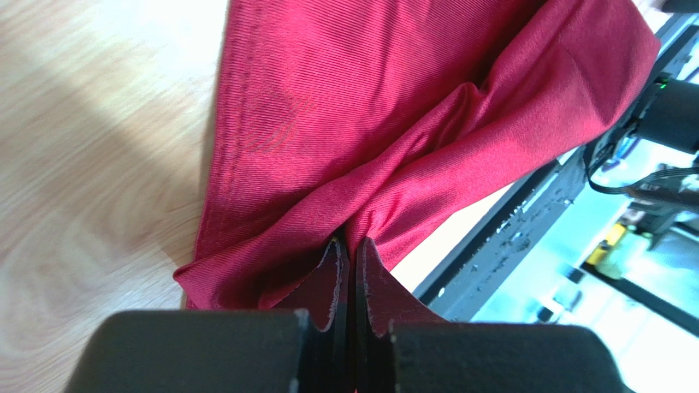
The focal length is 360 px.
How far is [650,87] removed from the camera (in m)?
0.347

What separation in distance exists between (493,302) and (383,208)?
32.0cm

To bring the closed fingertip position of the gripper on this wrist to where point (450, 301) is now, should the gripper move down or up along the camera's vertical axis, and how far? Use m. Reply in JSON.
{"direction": "down", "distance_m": 0.068}

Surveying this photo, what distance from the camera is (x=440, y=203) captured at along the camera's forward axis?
0.154 metres

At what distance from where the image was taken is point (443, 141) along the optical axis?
0.154 metres

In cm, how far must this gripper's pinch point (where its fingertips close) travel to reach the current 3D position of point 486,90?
8.8

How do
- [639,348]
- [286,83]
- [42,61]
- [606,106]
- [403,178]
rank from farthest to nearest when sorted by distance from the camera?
1. [639,348]
2. [606,106]
3. [403,178]
4. [286,83]
5. [42,61]

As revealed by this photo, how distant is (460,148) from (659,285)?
3.355 metres

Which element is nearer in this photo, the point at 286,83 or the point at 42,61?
the point at 42,61

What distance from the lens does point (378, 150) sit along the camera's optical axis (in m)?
0.143

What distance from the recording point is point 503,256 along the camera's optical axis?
0.333 metres

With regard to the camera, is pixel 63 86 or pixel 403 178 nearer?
pixel 63 86

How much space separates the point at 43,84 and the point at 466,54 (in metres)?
0.140

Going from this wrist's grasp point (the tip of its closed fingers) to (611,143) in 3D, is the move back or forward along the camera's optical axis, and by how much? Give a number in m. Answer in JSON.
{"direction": "forward", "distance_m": 0.204}

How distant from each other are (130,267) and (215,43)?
0.066m

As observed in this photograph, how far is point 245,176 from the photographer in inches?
4.22

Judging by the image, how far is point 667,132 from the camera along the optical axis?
34.7 cm

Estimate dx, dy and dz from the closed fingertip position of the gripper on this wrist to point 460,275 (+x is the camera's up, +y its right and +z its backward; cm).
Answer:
(-4.3, 8.7, -14.0)

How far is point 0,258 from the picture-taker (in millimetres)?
78

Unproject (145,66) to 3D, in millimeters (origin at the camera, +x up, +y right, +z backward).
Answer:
(29, -46, -78)

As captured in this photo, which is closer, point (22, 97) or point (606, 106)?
point (22, 97)

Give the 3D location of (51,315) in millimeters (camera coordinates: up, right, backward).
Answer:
(-30, -79, -91)

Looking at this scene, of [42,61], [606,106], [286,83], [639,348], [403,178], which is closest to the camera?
[42,61]

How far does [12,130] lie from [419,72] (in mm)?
120

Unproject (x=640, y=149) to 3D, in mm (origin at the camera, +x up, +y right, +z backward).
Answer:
(59, 335, -410)

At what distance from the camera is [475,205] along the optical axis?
0.240m
